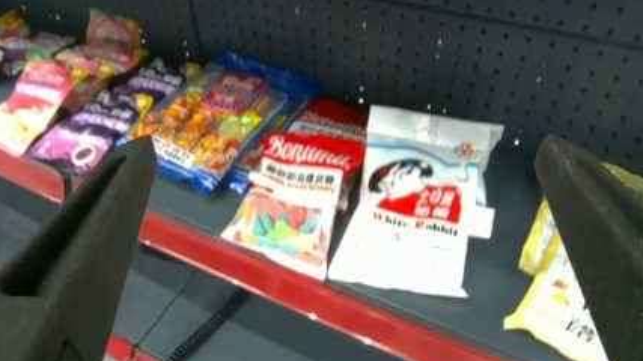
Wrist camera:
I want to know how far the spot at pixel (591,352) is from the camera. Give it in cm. Approximately 45.1 centimeters.
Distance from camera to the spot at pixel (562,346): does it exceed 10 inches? Yep.
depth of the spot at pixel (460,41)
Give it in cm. About 59.5 centimeters.
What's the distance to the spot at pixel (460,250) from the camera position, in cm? Approximately 51.6 centimeters.
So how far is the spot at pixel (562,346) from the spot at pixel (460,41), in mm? 351 millimeters
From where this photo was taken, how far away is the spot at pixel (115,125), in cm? Its depth is about 67.9 centimeters.
